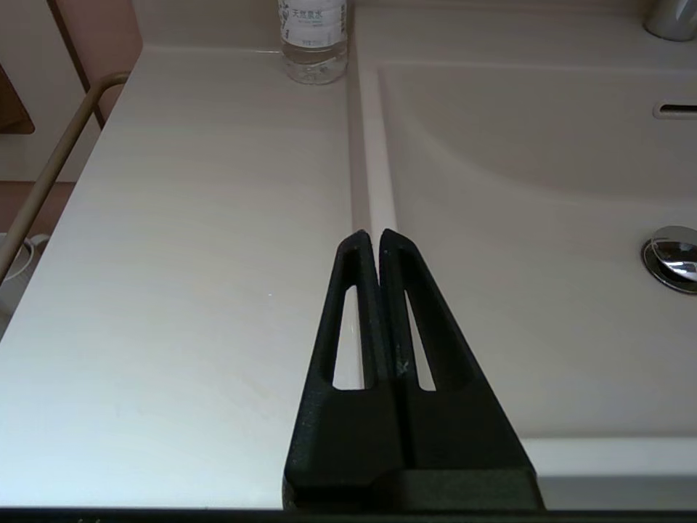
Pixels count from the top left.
> Can you tell me whether pixel (217,280) or pixel (587,38) is closer to the camera?
[A] pixel (587,38) [B] pixel (217,280)
[B]
> If you measured straight from pixel (587,38) to pixel (217,280) with a ruler, what would you get?
[A] 9.4 centimeters [B] 88.4 centimeters [C] 41.9 centimeters [D] 19.9 centimeters
[C]
> If I'm looking through this camera, how far away is pixel (560,425)?
[A] 21.5 centimeters [B] 84.5 centimeters [C] 33.9 centimeters [D] 53.6 centimeters
[C]
